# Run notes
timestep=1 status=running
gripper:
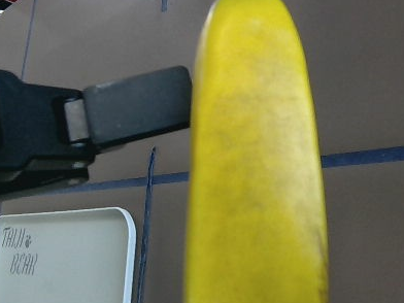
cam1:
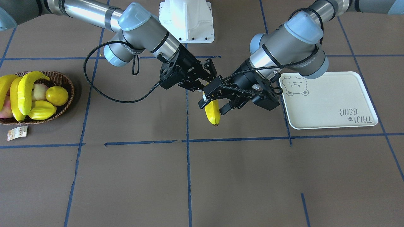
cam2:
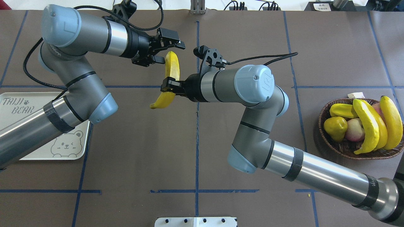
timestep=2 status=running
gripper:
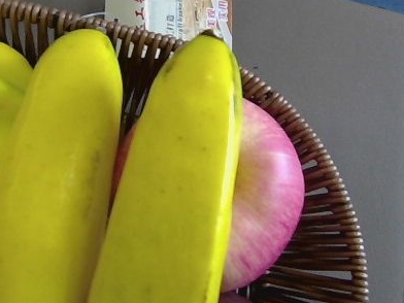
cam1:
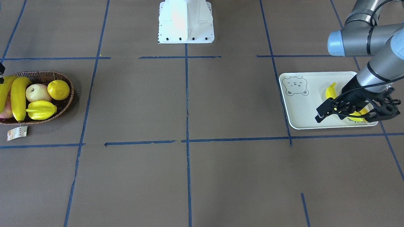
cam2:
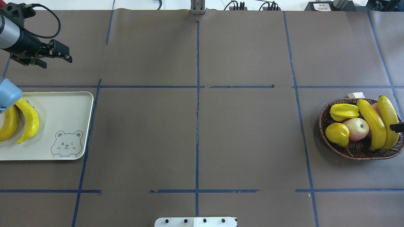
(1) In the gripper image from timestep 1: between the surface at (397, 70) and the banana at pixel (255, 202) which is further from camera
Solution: I'd go with the surface at (397, 70).
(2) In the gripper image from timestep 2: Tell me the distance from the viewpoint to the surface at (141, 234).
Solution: I'd estimate 12.5 cm.
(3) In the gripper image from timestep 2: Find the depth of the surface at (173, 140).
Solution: Looks like 13.0 cm.
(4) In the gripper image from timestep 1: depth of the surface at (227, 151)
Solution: It's roughly 11.1 cm from the lens.
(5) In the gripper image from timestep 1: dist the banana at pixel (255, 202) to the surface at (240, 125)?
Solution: About 1.8 cm apart.
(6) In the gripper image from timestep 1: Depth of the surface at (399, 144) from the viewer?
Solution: About 32.7 cm from the camera.
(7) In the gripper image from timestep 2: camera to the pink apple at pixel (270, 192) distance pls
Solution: That's 17.5 cm.
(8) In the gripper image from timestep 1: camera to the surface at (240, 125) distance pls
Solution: Around 11.2 cm.
